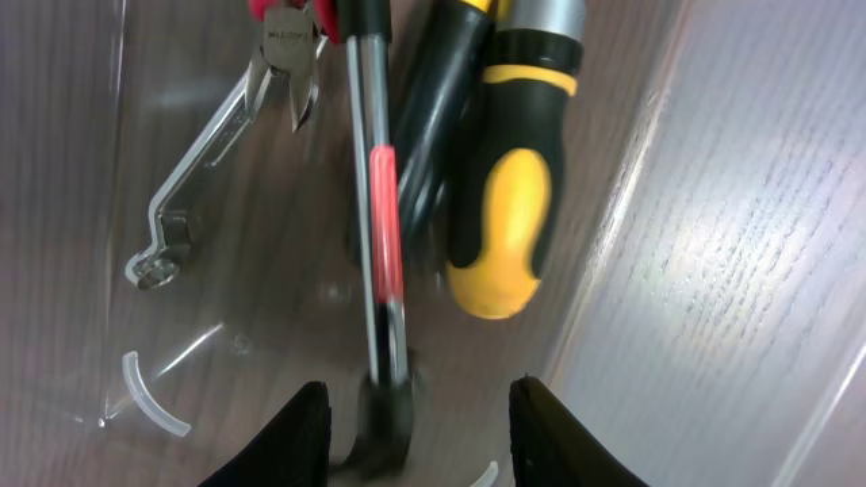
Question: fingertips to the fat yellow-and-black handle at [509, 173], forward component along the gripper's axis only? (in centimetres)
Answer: 3.1 cm

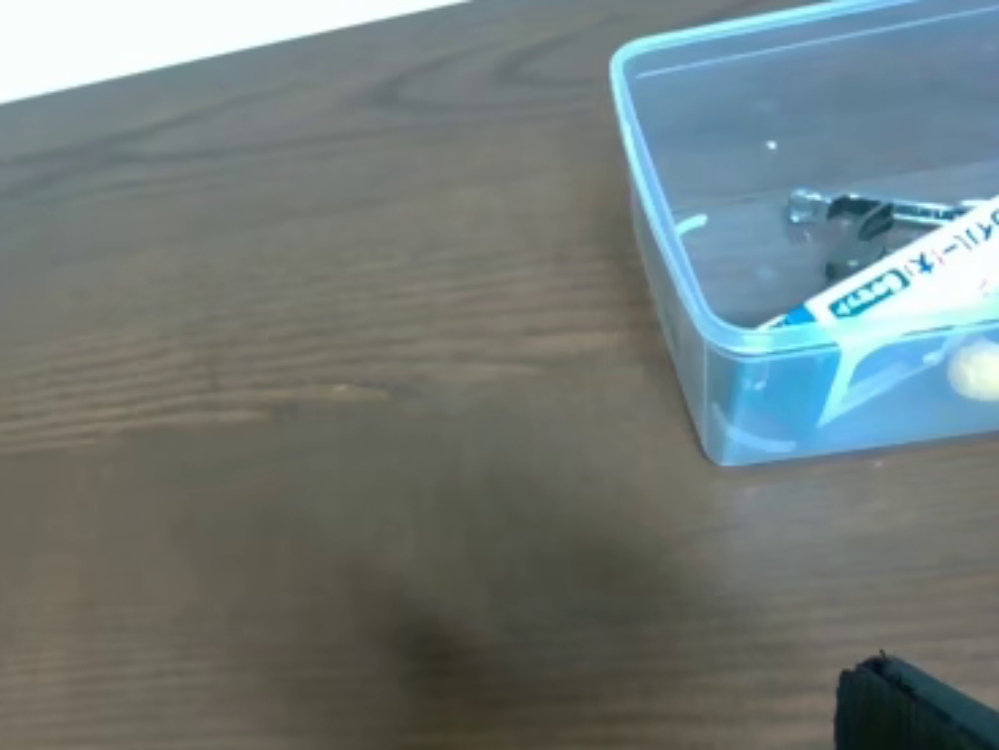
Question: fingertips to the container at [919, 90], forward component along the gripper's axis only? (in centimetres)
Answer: 37.0 cm

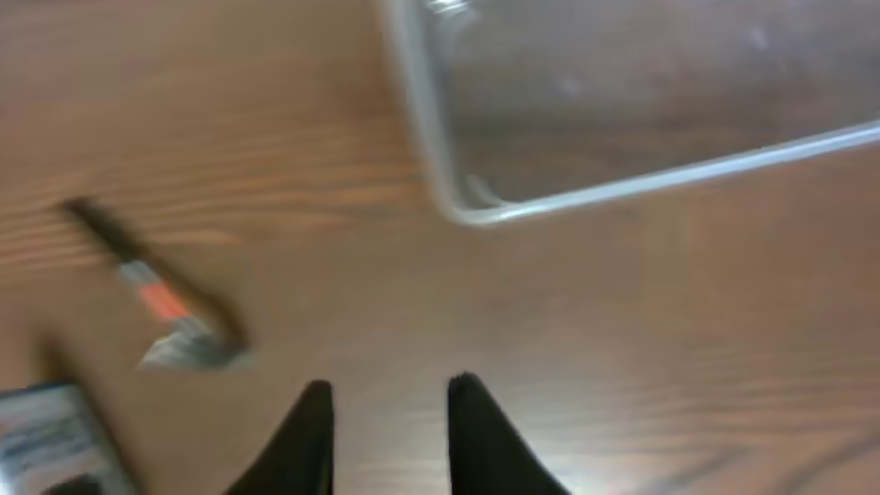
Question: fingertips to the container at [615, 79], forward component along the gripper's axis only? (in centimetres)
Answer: 26.0 cm

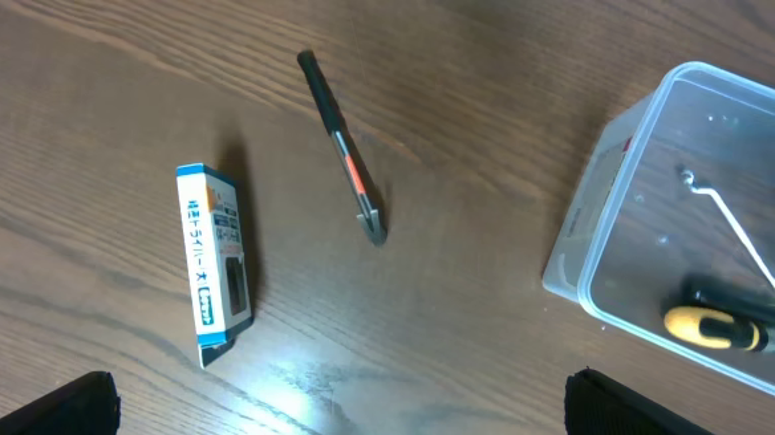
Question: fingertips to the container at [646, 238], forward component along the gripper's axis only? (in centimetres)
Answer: 26.9 cm

